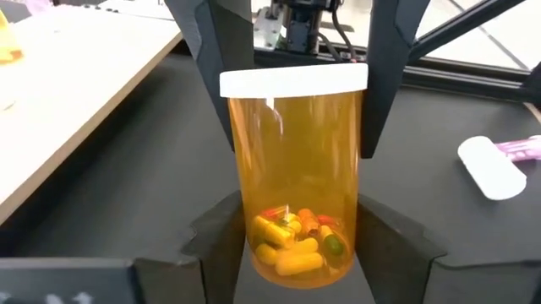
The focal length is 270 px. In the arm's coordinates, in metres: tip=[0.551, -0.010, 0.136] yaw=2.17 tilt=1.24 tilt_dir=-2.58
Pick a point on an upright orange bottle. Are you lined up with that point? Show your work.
Upright orange bottle: at (301, 182)
Where the gripper would land if lowered vertically: (298, 202)
Error right in the image ≈ -0.005 m
Error up in the image ≈ -0.017 m, after correcting for the viewing angle (in raw pixels, the point is above the landing spot)
Image right, in the arm's axes = (cos(yaw), sin(yaw)) = (cos(2.17), sin(2.17)) = (-0.564, 0.826)
Image up, in the arm's axes = (-sin(yaw), cos(yaw)) = (-0.826, -0.564)
Move = error right · image right + error up · image up = -0.005 · (-0.564, 0.826) + (-0.017) · (-0.826, -0.564) = (0.017, 0.005) m
Goal = tip + move = (0.551, -0.010) + (0.017, 0.005) = (0.568, -0.005) m
Distance to move = √(0.017² + 0.005²) = 0.018 m
Lined up (within 0.02 m)? 0.018 < 0.02, so yes
